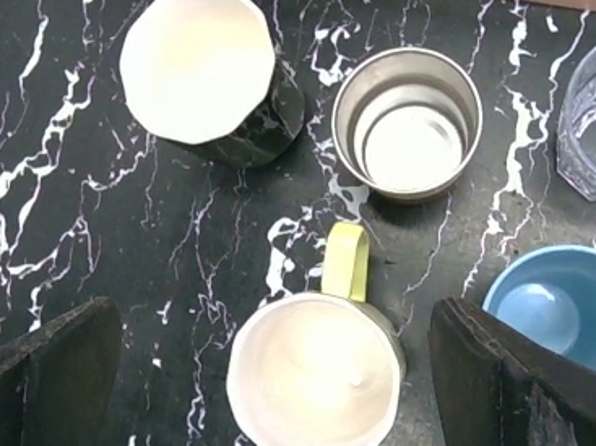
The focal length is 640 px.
In a top-to-bottom list of what's in the photo, would the black mug be placed ahead of the blue cup?
yes

If the arm must grab whichever item is horizontally nearer the left edge of the image, which does it take, the black mug or the blue cup?
the black mug

To crop the black mug out of this picture while leaving the blue cup in, which edge, left or right, should the crop come from?
left

In a coordinate system for this image where y increases upward, would the black mug get a lower y value than the blue cup?
no

